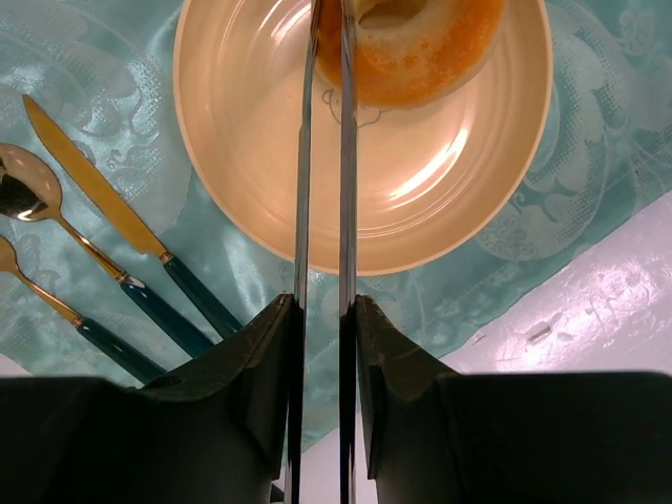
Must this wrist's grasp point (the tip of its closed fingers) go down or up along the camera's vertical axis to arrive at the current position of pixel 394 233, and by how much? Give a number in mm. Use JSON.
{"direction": "up", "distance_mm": 31}

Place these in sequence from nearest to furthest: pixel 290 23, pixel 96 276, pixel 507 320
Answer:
pixel 290 23 < pixel 96 276 < pixel 507 320

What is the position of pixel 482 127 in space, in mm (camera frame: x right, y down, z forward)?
(85, -78, 244)

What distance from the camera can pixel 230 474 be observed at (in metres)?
0.07

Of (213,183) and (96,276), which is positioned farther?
(96,276)

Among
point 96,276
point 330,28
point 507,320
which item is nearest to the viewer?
point 330,28

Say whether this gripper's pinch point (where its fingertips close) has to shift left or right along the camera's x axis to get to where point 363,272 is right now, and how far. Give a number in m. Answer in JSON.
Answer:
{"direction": "right", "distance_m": 0.021}

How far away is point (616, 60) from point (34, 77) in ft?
1.09

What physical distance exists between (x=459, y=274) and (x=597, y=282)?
0.11 m

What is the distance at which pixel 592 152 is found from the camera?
25.9 cm

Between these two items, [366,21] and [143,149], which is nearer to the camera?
[366,21]

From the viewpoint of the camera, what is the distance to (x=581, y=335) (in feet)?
1.01

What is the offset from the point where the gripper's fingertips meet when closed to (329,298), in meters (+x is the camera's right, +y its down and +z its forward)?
(-0.001, 0.011, 0.127)

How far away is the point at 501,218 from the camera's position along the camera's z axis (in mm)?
268

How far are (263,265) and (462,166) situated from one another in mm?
139

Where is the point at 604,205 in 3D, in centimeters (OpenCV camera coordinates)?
(17.7, -3.5, 27.1)

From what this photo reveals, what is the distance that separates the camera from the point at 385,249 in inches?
10.05

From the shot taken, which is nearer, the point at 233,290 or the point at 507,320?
the point at 233,290

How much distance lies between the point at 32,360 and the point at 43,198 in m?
0.11

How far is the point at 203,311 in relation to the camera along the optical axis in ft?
0.87

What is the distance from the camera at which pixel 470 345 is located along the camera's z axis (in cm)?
30.2

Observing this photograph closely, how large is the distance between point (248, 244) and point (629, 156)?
25.1 cm

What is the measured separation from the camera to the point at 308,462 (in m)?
0.32

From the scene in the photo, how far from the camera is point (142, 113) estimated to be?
0.23m

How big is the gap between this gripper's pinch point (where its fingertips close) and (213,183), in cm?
11.2

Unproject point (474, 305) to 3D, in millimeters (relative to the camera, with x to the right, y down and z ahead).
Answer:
(94, 33, 285)

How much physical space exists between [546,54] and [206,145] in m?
0.19
